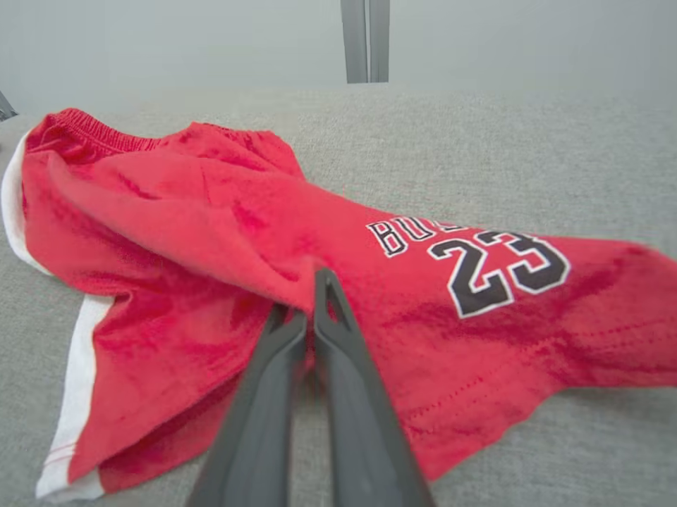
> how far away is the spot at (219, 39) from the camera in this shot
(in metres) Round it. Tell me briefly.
Looks like 0.62 meters.
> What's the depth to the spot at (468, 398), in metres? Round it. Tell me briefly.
Roughly 0.12 meters from the viewpoint.
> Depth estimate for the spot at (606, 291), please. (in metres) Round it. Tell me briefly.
Approximately 0.11 meters.
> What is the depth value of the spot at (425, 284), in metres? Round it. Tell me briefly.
That's 0.12 meters.
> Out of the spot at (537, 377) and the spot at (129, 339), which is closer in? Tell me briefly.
The closer one is the spot at (537, 377).
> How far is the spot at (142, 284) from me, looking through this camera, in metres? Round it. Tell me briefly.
That's 0.16 meters.
